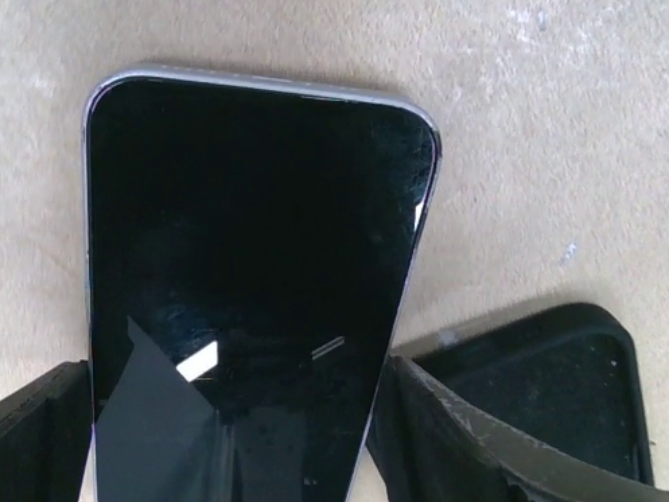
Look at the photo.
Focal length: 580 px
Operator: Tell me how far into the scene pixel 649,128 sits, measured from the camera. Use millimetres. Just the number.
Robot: 136
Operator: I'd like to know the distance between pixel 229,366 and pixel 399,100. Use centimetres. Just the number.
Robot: 7
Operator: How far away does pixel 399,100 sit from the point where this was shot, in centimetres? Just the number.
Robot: 12
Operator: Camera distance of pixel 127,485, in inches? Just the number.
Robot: 6
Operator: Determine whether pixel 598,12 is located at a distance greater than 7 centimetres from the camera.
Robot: yep
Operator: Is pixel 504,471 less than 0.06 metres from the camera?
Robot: nope
